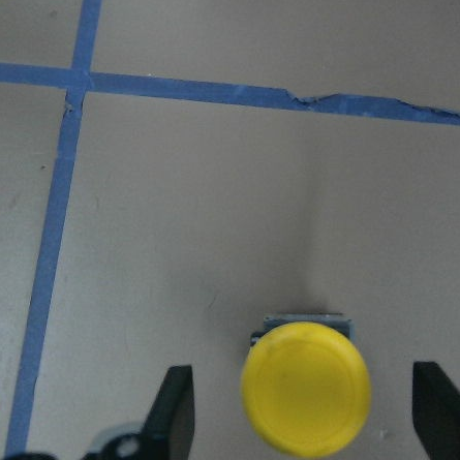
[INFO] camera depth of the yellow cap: 5.4 in
